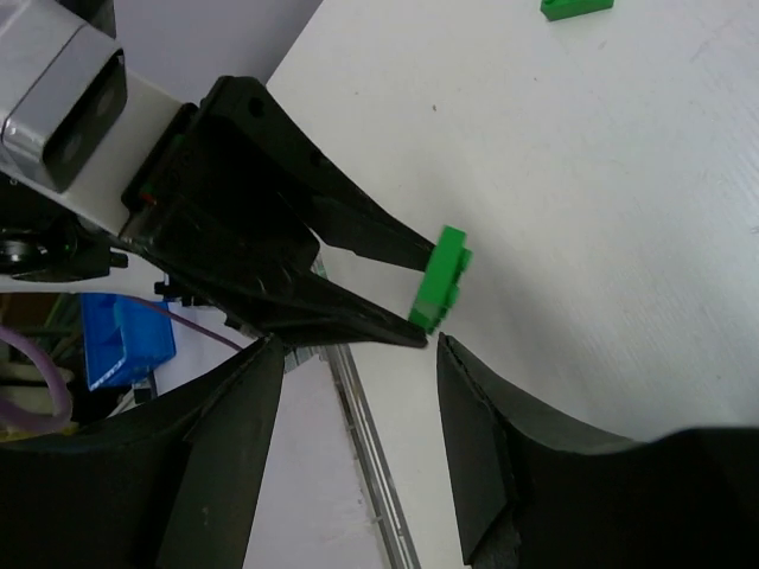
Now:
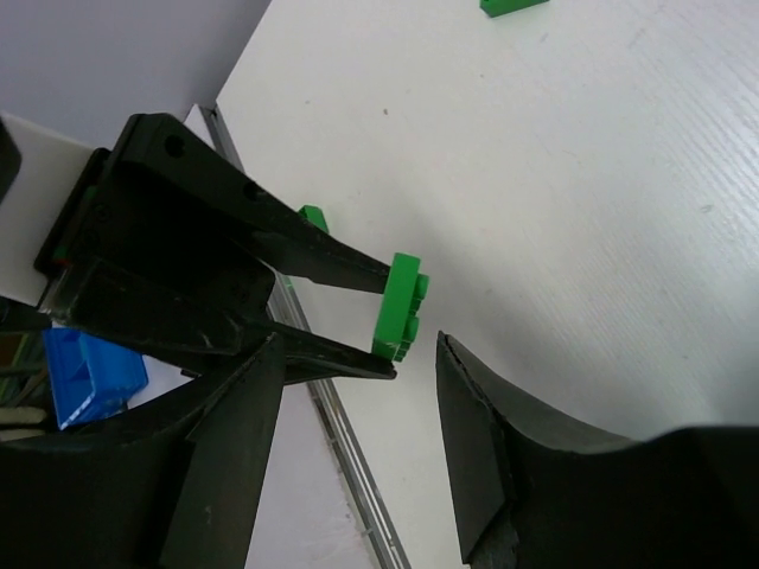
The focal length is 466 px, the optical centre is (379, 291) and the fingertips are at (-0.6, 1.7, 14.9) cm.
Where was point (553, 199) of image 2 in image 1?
[596, 208]
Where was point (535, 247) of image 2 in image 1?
[574, 254]
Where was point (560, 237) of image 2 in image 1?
[600, 247]
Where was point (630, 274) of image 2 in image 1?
[669, 289]
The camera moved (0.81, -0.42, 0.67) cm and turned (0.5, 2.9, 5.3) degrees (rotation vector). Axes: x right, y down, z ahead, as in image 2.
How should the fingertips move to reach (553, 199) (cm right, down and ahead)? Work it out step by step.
Match in image 1: (596, 208)
Lens distortion: small
Corrected for the turn = (596, 208) rotated by (-0.5, -2.9, -5.3) degrees = (560, 196)
Disparity in x = 560 - 553 = 7 px, too small to triangulate
Depth by eye ≈ 33.4 cm
Right of the camera = (x - centre x) * depth / focal length = (553 - 379) * 33.4 / 466 = 12.5 cm
Down from the camera = (y - centre y) * depth / focal length = (199 - 291) * 33.4 / 466 = -6.6 cm
Offset = (right, down, depth) - fingertips = (12.5, -6.6, 33.4) - (-0.6, 1.7, 14.9) = (13.1, -8.3, 18.5) cm
Between the fingers? no
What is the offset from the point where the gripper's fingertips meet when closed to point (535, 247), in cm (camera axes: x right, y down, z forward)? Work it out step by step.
Match in image 1: (574, 254)
Lens distortion: small
Corrected for the turn = (574, 254) rotated by (-0.5, -2.9, -5.3) degrees = (543, 242)
Disparity in x = 543 - 535 = 8 px, too small to triangulate
Depth by eye ≈ 34.3 cm
Right of the camera = (x - centre x) * depth / focal length = (535 - 379) * 34.3 / 466 = 11.5 cm
Down from the camera = (y - centre y) * depth / focal length = (247 - 291) * 34.3 / 466 = -3.2 cm
Offset = (right, down, depth) - fingertips = (11.5, -3.2, 34.3) - (-0.6, 1.7, 14.9) = (12.1, -4.9, 19.4) cm
Between the fingers? no
